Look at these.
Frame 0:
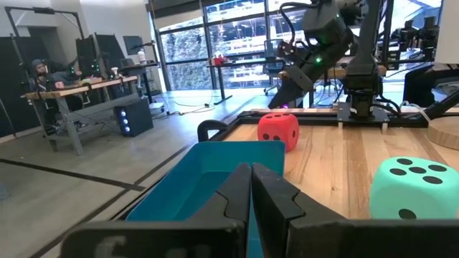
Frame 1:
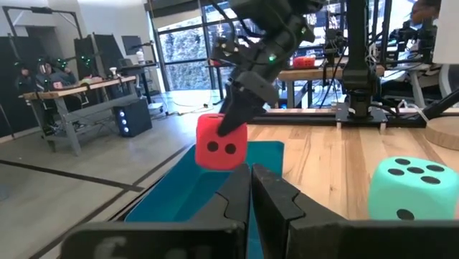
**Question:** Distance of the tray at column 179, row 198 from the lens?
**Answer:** ~16.2 inches

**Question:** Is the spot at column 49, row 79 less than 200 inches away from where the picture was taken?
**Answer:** Yes

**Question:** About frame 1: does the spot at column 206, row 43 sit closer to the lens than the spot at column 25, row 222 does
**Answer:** No

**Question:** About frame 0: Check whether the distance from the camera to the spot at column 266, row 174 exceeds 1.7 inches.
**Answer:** Yes

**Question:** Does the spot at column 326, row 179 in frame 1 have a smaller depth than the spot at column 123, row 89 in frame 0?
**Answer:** Yes

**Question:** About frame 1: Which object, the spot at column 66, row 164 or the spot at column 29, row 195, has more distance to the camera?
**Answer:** The spot at column 66, row 164

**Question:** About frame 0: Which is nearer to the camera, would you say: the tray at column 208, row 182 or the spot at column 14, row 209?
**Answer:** The tray at column 208, row 182

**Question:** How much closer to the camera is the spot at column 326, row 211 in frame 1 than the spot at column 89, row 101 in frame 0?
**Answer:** 127.9 inches

